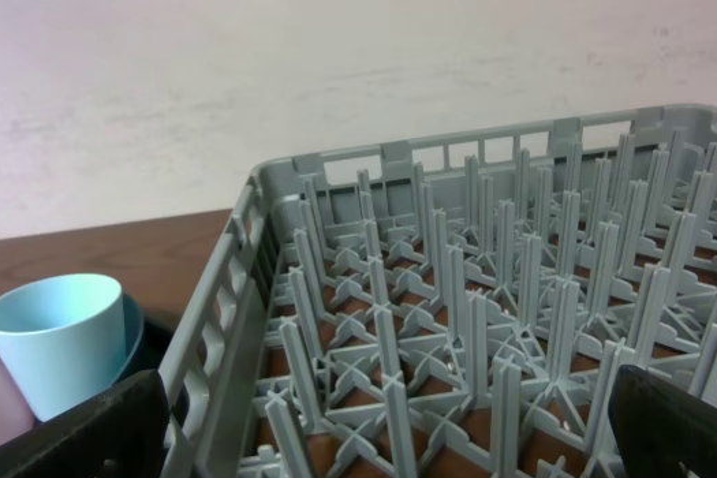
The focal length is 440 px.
In the direction the gripper is pointing, how far off is the light blue cup at (x=36, y=314)?
Roughly 17.8cm
Before grasping the light blue cup at (x=36, y=314), should you move the gripper right? Return a boolean.
False
